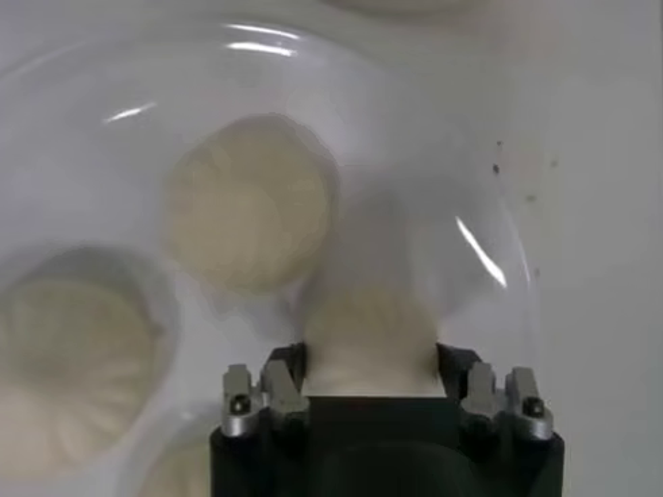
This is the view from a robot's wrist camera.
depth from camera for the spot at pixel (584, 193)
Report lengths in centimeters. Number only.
29.7

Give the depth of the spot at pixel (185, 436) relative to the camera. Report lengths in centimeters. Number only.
21.7

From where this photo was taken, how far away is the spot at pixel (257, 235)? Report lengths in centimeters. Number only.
21.4

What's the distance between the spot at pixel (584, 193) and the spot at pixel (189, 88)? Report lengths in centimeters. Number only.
25.9

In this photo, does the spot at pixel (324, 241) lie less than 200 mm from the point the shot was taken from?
no

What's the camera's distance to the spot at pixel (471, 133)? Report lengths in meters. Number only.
0.278

